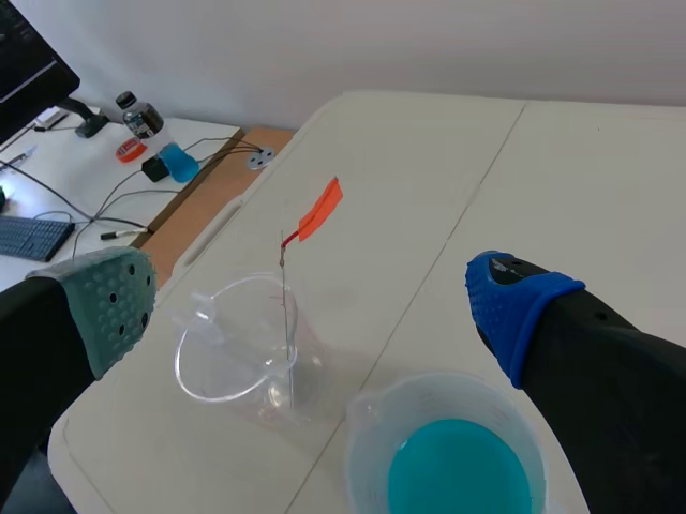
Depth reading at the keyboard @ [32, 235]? roughly 108.3 centimeters
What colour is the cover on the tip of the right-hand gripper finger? The cover on the right-hand finger is blue.
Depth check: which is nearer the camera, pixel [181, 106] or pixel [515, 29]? pixel [515, 29]
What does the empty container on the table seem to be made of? Clear plastic or glass
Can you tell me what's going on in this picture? Two black gripper fingers with rubbery tips reach over a pale folding table holding a clear empty container and a container of liquid, with a cluttered desk in the background.
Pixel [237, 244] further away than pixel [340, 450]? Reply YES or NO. YES
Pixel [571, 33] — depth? roughly 50.3 centimeters
